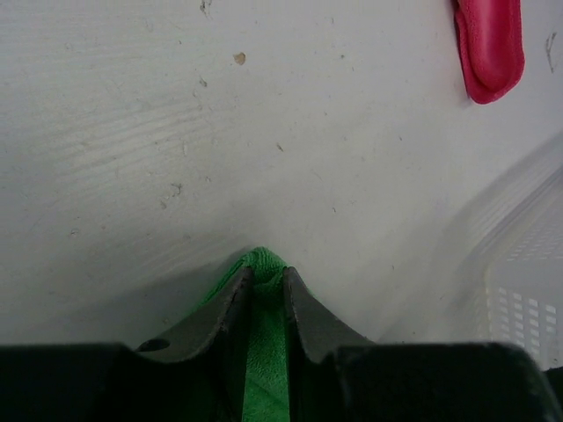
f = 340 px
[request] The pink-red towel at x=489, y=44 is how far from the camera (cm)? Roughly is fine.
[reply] Depth: 28 centimetres.
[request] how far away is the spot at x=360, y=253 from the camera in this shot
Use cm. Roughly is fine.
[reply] I'd estimate 23 centimetres.
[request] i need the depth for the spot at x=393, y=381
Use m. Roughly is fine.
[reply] It's 0.03 metres away.
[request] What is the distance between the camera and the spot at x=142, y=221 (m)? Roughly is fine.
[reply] Around 0.14 metres.
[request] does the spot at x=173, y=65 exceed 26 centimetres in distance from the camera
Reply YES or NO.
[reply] NO
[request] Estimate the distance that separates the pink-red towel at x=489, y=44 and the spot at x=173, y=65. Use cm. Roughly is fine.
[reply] It comes to 26 centimetres.
